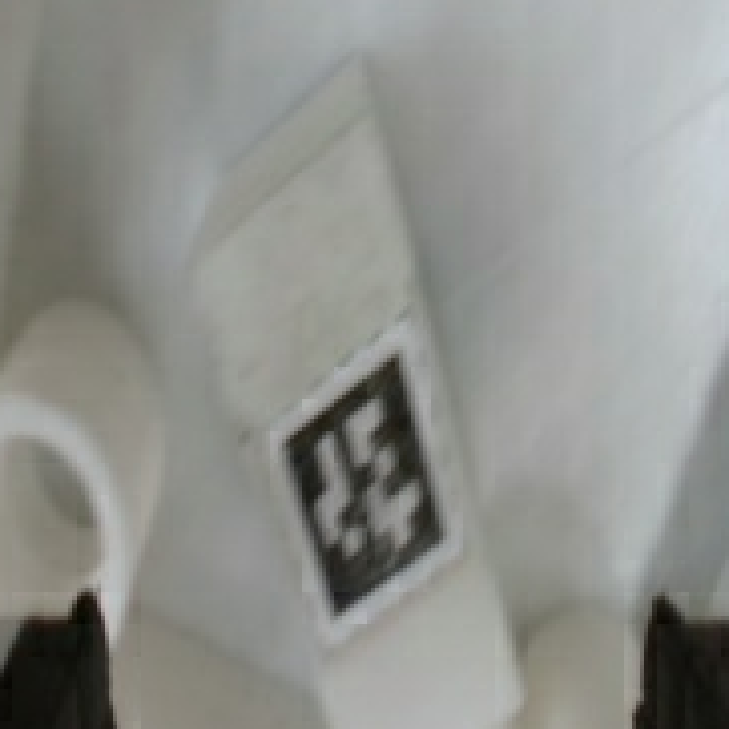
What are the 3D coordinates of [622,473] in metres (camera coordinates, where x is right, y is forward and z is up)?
(0.056, 0.142, -0.013)

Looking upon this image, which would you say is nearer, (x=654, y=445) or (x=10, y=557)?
(x=10, y=557)

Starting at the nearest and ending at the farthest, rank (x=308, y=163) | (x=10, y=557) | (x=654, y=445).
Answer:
(x=308, y=163), (x=10, y=557), (x=654, y=445)

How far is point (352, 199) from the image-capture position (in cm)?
9.4

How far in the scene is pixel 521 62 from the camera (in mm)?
122

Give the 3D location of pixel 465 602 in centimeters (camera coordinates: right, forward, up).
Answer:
(1.7, 10.9, -2.3)

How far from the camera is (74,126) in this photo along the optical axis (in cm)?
12.1

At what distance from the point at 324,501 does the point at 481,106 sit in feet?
0.178

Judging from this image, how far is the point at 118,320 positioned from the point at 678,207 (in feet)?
0.369

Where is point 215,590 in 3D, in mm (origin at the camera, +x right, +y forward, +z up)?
(-34, 143, -29)

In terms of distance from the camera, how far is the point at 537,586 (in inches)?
5.79

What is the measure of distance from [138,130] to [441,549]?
7.3 centimetres

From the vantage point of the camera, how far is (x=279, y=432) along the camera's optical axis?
10.0 centimetres

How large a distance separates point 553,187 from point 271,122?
0.056 metres

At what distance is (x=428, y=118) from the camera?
124 millimetres

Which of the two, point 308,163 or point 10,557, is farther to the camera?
point 10,557

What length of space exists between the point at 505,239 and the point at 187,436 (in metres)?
0.071

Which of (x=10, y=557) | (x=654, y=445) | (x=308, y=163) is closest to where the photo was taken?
(x=308, y=163)

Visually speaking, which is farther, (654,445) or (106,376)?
(654,445)

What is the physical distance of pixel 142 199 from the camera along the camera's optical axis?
0.125m

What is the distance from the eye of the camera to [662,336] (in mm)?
136

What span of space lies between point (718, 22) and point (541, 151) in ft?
0.115

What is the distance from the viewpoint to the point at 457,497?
0.105m
